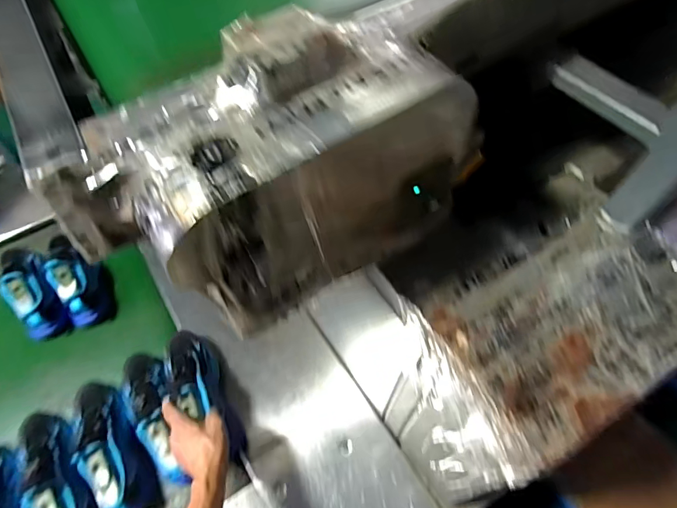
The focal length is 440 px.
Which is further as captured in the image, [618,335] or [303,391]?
[303,391]

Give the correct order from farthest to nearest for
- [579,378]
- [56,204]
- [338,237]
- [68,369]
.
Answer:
1. [68,369]
2. [579,378]
3. [338,237]
4. [56,204]

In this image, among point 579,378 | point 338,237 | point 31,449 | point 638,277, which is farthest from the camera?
point 31,449

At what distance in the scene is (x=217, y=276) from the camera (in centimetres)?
33.5

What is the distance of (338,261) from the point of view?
439 millimetres

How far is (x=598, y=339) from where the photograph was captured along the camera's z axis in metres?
0.479

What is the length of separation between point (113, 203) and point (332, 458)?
2.095 feet

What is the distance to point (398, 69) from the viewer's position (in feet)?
1.116

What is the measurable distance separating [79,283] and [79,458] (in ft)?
1.163

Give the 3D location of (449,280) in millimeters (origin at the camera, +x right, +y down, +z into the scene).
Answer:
(122, 29, 506)

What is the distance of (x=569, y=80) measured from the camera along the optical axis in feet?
1.644

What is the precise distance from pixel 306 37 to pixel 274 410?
695 millimetres

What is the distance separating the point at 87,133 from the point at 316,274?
0.227 meters

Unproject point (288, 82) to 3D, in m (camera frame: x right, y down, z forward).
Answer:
(-0.036, -0.121, 0.309)

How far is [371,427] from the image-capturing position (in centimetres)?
81.1

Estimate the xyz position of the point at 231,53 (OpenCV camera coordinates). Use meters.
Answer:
(-0.078, -0.145, 0.313)

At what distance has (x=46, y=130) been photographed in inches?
11.67

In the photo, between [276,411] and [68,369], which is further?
[68,369]

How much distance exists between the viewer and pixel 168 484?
792 millimetres

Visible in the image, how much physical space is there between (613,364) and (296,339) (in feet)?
1.875

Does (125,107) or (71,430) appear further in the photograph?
(71,430)

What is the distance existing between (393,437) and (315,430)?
0.139m

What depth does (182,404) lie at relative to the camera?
698 mm
